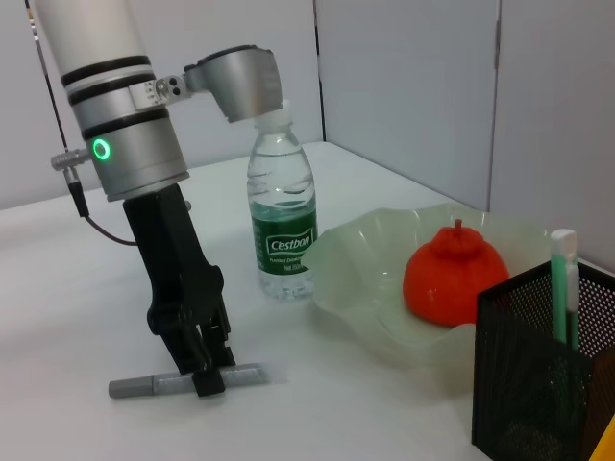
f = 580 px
- the plate at pixel (365, 288) z distance from camera: 53 cm
- the orange at pixel (455, 278) depth: 46 cm
- which nearer the bottle at pixel (282, 225) or point (482, 375): point (482, 375)
- point (352, 430) camera distance: 39 cm
- measured distance the orange at pixel (455, 278) to the bottle at pixel (282, 225): 15 cm
- further back: point (231, 264) or point (405, 377): point (231, 264)
